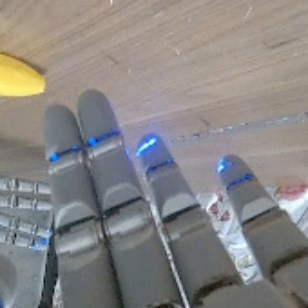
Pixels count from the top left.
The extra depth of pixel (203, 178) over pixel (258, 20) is 408 millimeters.
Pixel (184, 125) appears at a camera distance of 505 millimeters.
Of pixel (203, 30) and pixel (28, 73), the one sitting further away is pixel (28, 73).
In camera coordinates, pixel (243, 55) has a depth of 353 millimeters.
